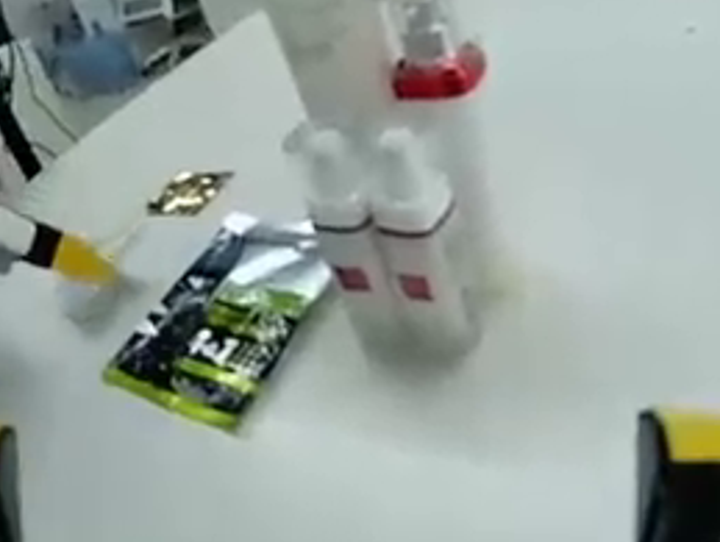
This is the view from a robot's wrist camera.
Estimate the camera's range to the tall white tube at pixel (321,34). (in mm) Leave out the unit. 243
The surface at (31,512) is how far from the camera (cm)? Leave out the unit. 26.2
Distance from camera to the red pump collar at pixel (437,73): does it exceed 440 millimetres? No
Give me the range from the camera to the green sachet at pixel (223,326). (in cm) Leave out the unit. 33.6
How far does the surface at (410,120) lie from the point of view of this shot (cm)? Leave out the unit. 24.2
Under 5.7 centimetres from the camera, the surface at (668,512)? No
